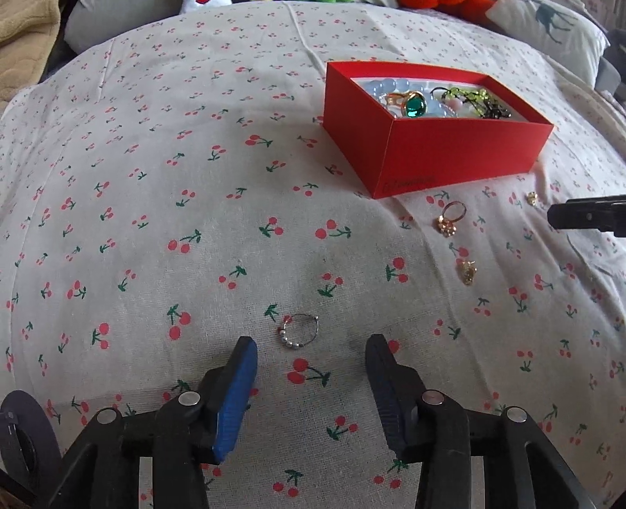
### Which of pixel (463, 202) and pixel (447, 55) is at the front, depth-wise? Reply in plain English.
Pixel (463, 202), I think.

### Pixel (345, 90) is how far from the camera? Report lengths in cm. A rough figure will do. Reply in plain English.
About 16 cm from the camera.

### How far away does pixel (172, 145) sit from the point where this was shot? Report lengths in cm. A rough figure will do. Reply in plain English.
19 cm from the camera.

